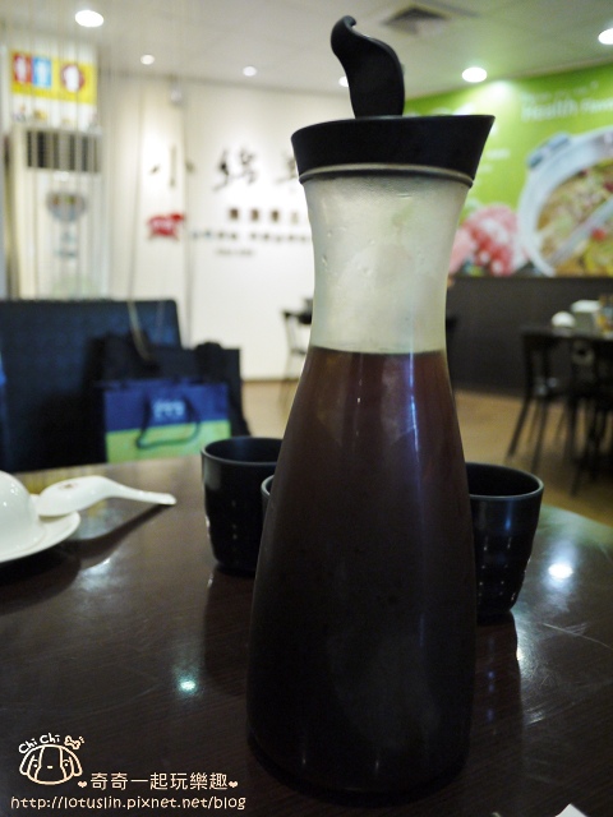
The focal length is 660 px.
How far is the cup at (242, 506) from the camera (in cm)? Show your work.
Edges: (253, 437), (225, 571)
Actual size ≈ 9.5 cm
Size in pixels = √((253 − 225)² + (571 − 437)²) = 137 px
Distance from the camera = focal length × actual size ÷ size in pixels = 660 × 9.5 ÷ 137 = 45.8 cm
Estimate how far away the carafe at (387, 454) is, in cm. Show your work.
Edges: (377, 39), (352, 799)
Actual size ≈ 30.7 cm
Size in pixels = √((377 − 352)² + (799 − 39)²) = 760 px
Distance from the camera = focal length × actual size ÷ size in pixels = 660 × 30.7 ÷ 760 = 26.7 cm
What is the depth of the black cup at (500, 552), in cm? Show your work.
Edges: (488, 463), (500, 619)
Actual size ≈ 9.6 cm
Size in pixels = √((500 − 488)² + (619 − 463)²) = 156 px
Distance from the camera = focal length × actual size ÷ size in pixels = 660 × 9.6 ÷ 156 = 40.6 cm
